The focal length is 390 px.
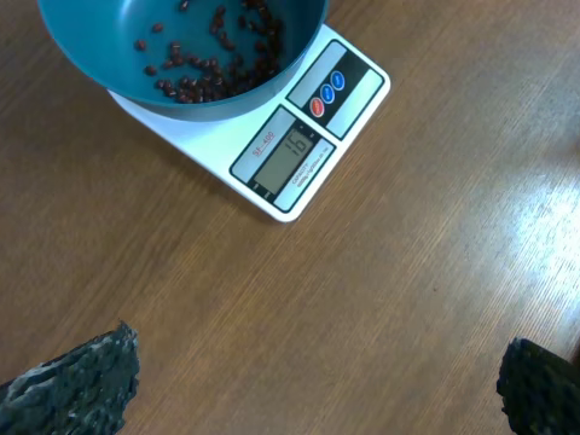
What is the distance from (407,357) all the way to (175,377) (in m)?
0.17

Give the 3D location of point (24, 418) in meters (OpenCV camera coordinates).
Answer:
(-0.041, 0.031, 0.065)

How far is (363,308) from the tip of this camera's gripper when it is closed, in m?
0.22

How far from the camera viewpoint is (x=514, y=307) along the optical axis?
0.998 feet

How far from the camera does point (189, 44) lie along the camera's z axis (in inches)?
11.72

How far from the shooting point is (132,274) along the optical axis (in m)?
0.31

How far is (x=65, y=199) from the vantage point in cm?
31.8

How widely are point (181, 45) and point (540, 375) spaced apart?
0.30 metres

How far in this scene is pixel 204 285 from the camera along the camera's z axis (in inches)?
12.08

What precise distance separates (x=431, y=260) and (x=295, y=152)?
0.459 feet

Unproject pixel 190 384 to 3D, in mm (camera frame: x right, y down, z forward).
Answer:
(-72, 123, 294)

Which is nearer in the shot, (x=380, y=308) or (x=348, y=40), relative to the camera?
(x=380, y=308)

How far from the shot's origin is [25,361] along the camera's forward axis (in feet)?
0.98

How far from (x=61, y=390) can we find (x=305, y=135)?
0.26 m

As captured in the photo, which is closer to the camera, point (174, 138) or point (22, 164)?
point (174, 138)

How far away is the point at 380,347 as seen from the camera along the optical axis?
299 mm

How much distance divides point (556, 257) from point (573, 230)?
3.0cm

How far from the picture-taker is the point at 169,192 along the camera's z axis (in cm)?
31.9

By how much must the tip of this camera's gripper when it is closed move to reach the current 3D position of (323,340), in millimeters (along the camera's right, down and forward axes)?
(18, 60, 205)

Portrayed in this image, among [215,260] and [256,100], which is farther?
[215,260]

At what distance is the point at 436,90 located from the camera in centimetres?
33.7

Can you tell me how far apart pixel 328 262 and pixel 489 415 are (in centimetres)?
17.3

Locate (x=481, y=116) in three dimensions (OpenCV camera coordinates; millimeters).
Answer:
(170, -89, 333)

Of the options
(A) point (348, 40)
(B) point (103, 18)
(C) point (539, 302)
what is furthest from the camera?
(A) point (348, 40)

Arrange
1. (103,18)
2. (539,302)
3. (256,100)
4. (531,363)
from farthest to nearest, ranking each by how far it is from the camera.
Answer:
1. (539,302)
2. (103,18)
3. (256,100)
4. (531,363)

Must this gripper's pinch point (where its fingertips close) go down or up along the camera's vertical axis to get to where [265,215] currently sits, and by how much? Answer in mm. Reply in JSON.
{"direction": "up", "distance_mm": 35}

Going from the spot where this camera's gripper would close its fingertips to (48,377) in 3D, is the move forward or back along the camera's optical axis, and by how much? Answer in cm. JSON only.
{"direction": "back", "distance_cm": 2.2}
